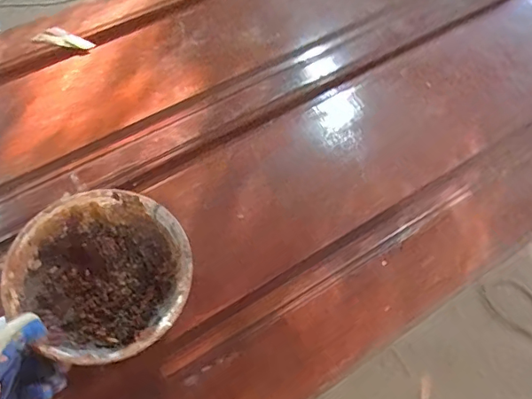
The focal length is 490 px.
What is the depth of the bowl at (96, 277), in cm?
58.2
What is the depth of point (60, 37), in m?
0.903
